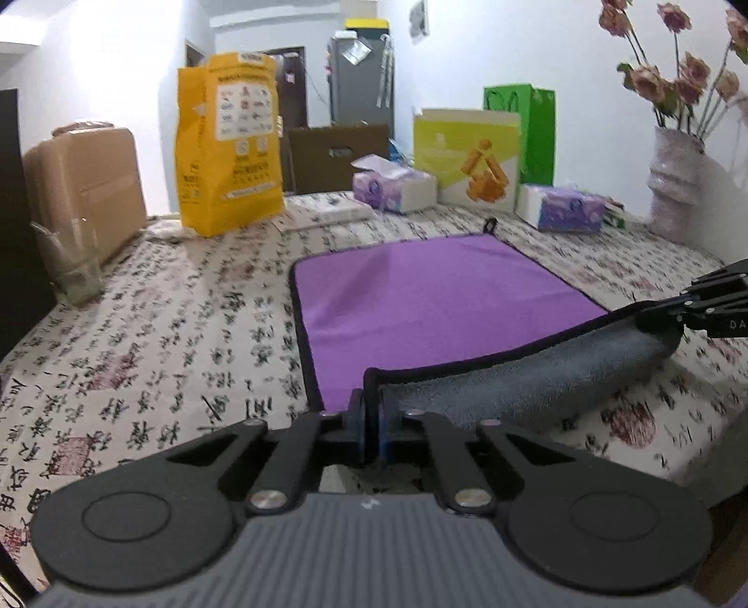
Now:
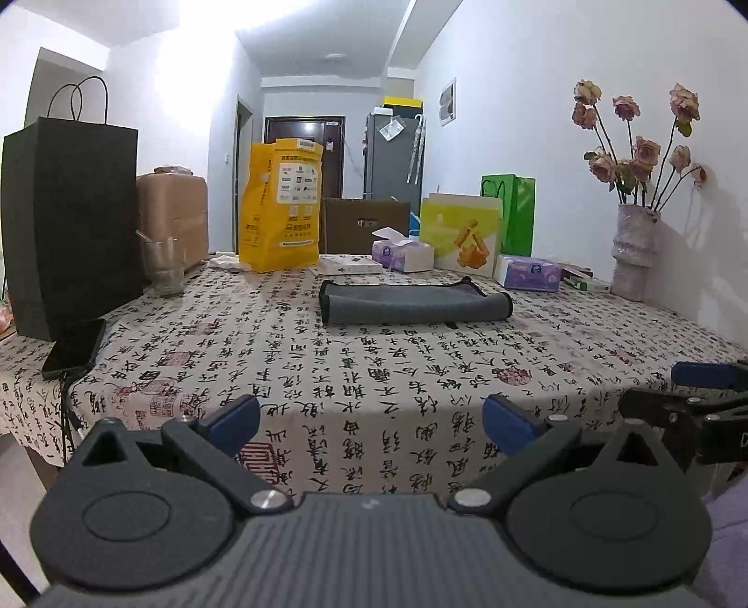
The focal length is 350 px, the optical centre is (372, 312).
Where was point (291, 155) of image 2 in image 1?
[231, 73]
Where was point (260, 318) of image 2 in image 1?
[197, 334]
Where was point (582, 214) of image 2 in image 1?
[598, 135]
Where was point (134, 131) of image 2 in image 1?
[14, 91]
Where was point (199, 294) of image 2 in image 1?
[122, 293]
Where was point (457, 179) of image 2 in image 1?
[435, 99]
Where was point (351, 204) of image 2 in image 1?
[319, 132]
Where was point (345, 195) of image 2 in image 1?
[311, 125]
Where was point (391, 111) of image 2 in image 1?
[354, 33]
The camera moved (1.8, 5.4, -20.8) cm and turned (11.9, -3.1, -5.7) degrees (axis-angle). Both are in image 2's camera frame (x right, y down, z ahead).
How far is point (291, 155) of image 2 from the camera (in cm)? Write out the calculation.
Same point in image 1: (231, 73)
Lens distortion: too large to triangulate
Depth by eye: about 70.9 cm
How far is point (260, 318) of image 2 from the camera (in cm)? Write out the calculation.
Same point in image 1: (197, 334)
Lens distortion: too large to triangulate
Depth by eye: about 48.9 cm
